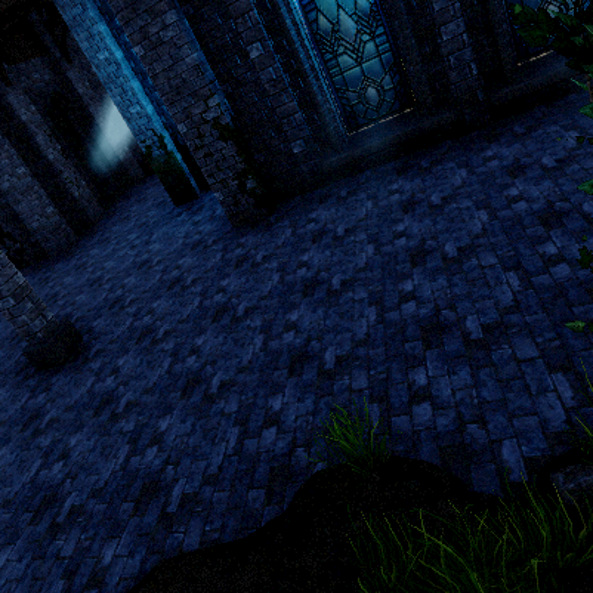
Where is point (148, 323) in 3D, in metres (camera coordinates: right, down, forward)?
(-2.59, 0.45, 8.04)

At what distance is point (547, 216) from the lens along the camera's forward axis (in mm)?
5877

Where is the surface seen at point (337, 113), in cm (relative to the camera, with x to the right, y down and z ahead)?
(77, -358, 909)

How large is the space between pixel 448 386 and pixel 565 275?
5.62 ft

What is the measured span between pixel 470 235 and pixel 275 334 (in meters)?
2.75

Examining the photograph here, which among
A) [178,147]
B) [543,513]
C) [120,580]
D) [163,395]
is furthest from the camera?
[178,147]

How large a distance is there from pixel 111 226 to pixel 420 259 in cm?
1186

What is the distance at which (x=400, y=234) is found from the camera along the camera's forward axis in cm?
694

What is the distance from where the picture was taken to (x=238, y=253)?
8798 millimetres

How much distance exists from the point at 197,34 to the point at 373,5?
3.15 m

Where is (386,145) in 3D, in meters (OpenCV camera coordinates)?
(1.61, -2.78, 8.72)

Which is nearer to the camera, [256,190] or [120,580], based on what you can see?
[120,580]

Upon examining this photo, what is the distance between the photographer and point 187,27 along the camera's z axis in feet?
26.2

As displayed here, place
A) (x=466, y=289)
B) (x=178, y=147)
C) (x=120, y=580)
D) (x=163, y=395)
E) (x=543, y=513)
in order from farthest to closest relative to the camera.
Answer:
1. (x=178, y=147)
2. (x=163, y=395)
3. (x=466, y=289)
4. (x=120, y=580)
5. (x=543, y=513)

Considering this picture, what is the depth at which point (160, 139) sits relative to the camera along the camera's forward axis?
12.2 m

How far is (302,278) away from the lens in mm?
7073

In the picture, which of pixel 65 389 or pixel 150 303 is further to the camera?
pixel 150 303

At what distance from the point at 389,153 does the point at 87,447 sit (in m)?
7.23

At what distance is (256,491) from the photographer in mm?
4379

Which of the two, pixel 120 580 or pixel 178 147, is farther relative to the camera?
pixel 178 147

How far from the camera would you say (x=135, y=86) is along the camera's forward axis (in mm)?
11471

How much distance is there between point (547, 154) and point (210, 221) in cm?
697

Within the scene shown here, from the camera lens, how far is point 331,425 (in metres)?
4.65
